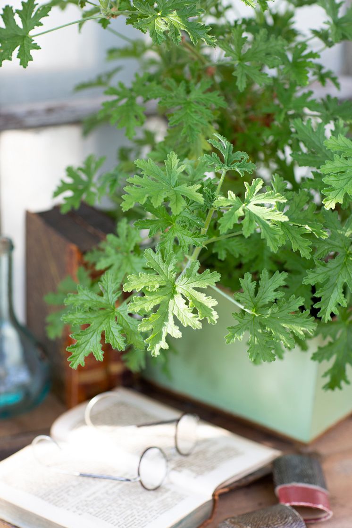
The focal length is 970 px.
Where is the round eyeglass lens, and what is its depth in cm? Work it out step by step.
Pixel: (152, 468)
Edge pixels: (150, 490), (155, 447)
Apparent span = √((155 − 150)² + (490 − 447)²) = 43 px
Physical span ≈ 3.6 cm
Distance = focal length × physical span ÷ apparent span = 970 × 3.6 ÷ 43 = 81.2 cm
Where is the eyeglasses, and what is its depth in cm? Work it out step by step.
Pixel: (145, 471)
Edge pixels: (34, 453), (166, 473)
Apparent span = √((166 − 34)² + (473 − 453)²) = 134 px
Physical span ≈ 11.5 cm
Distance = focal length × physical span ÷ apparent span = 970 × 11.5 ÷ 134 = 83.2 cm
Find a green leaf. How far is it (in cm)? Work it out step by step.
Pixel: (171, 298)
Edge pixels: (152, 354), (193, 261)
Apparent span = √((193 − 152)² + (354 − 261)²) = 102 px
Physical span ≈ 7.2 cm
Distance = focal length × physical span ÷ apparent span = 970 × 7.2 ÷ 102 = 68.5 cm
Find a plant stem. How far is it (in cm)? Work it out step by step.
Pixel: (208, 217)
Edge pixels: (194, 259), (225, 169)
Apparent span = √((225 − 194)² + (259 − 169)²) = 95 px
Physical span ≈ 6.9 cm
Distance = focal length × physical span ÷ apparent span = 970 × 6.9 ÷ 95 = 70.5 cm
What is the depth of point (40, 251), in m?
0.98
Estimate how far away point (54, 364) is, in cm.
99.2
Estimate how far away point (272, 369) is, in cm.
89.2
